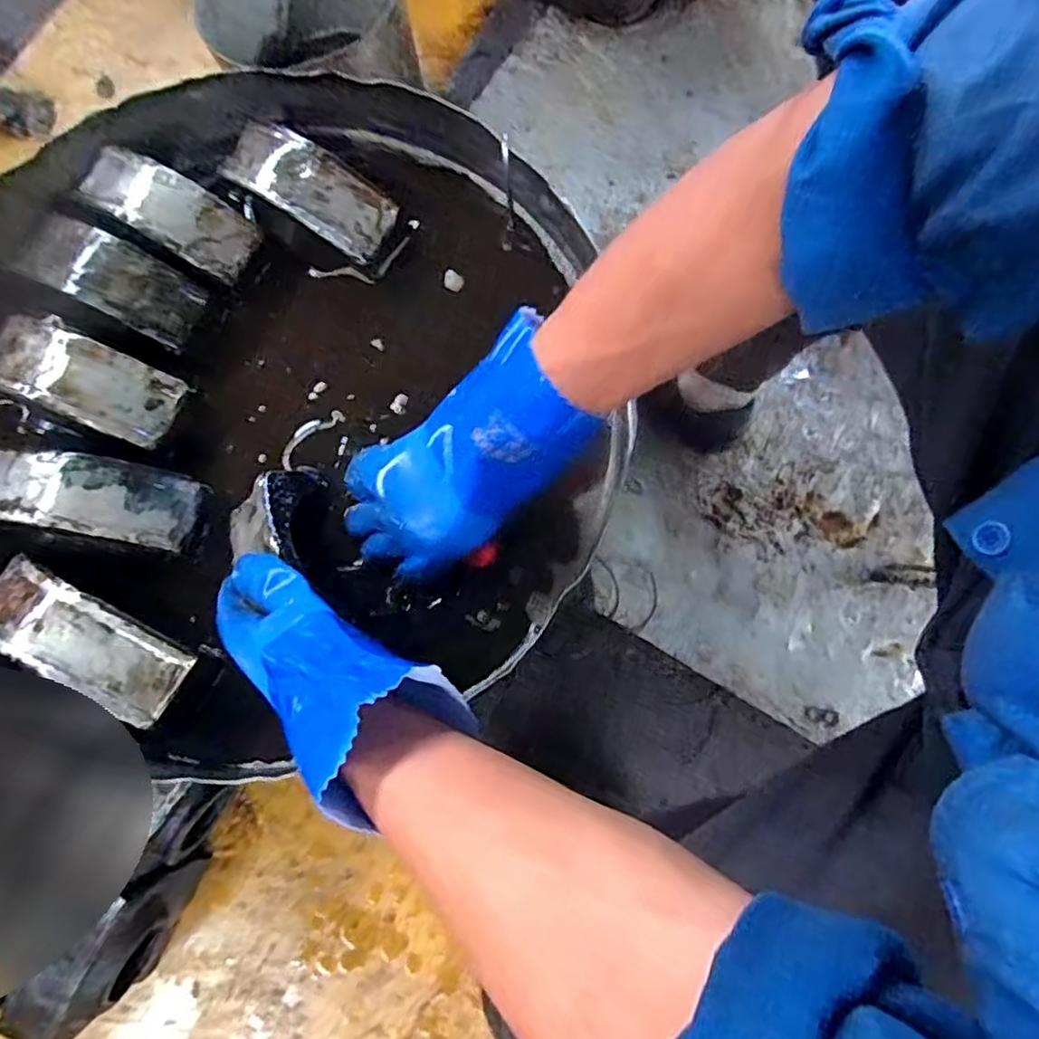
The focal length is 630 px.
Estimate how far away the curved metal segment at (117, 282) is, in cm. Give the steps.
Opposite edges: (32, 237), (200, 320)
Actual size ≈ 15.5 cm
Apparent size = √((200 − 32)² + (320 − 237)²) = 187 px
Depth = focal length × actual size ÷ apparent size = 630 × 15.5 ÷ 187 = 52.2 cm
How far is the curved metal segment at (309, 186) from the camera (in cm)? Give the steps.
Opposite edges: (239, 136), (387, 238)
Actual size ≈ 15.0 cm
Apparent size = √((387 − 239)² + (238 − 136)²) = 180 px
Depth = focal length × actual size ÷ apparent size = 630 × 15.0 ÷ 180 = 52.5 cm
